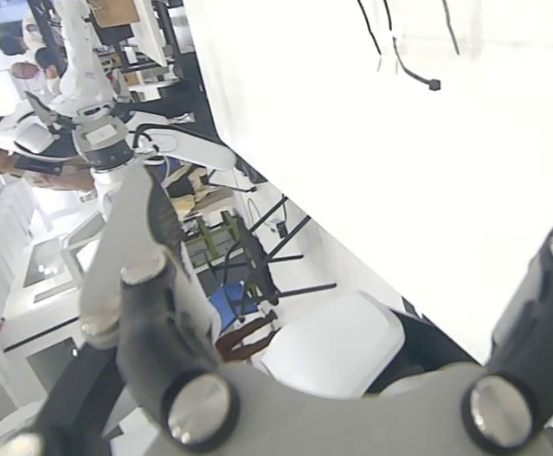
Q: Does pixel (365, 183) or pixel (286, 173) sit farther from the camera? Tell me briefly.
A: Given pixel (365, 183) and pixel (286, 173), the farther one from the lens is pixel (286, 173).
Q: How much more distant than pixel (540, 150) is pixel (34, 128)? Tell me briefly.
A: Pixel (34, 128) sits deeper in the scene than pixel (540, 150), by 1.551 meters.
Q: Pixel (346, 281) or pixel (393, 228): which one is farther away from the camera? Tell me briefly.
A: For pixel (346, 281) versus pixel (393, 228), the deeper object is pixel (346, 281).
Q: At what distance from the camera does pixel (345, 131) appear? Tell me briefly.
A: From where the picture was taken, pixel (345, 131) is about 0.340 meters away.
